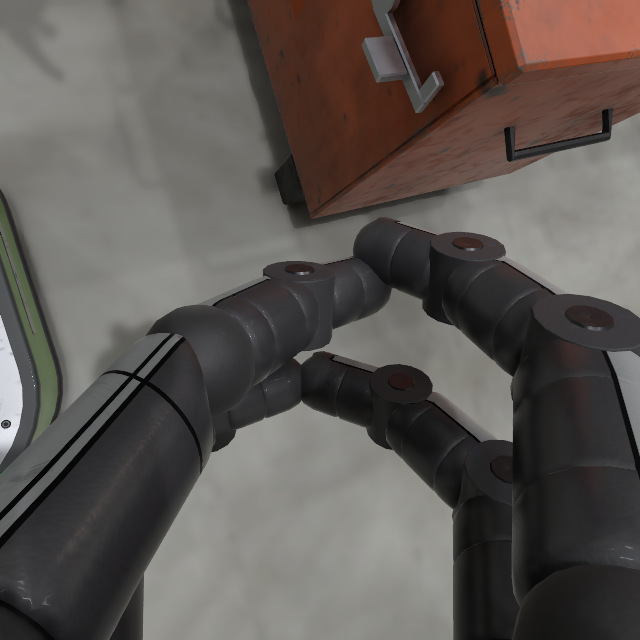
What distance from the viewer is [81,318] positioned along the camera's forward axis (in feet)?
2.427

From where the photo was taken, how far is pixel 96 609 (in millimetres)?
46

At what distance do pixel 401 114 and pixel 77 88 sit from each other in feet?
1.779

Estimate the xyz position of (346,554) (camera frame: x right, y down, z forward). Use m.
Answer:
(0.047, 0.413, 0.869)

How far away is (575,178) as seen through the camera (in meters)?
1.129

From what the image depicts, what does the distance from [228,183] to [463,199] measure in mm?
482

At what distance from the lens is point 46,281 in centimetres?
72.6

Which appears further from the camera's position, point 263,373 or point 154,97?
point 154,97

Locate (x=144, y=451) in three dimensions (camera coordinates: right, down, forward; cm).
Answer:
(-2.0, 1.5, 5.7)

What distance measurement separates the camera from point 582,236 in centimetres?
112.6

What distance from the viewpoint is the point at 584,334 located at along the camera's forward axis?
0.076m

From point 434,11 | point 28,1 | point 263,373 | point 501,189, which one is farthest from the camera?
point 501,189

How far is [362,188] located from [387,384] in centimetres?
56.0

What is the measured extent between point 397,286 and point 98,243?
739mm

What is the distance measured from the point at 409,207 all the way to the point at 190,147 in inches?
16.54

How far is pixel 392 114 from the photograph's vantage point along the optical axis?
51.5 cm

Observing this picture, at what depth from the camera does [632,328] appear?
77 millimetres

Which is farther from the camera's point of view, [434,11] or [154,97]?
[154,97]

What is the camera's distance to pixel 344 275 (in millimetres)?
113

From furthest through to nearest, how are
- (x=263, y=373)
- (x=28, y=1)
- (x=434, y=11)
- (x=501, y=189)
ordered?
(x=501, y=189) → (x=28, y=1) → (x=434, y=11) → (x=263, y=373)

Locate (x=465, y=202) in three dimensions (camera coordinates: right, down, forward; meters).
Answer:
(0.298, -0.241, 1.012)

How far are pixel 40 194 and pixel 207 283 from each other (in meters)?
0.273
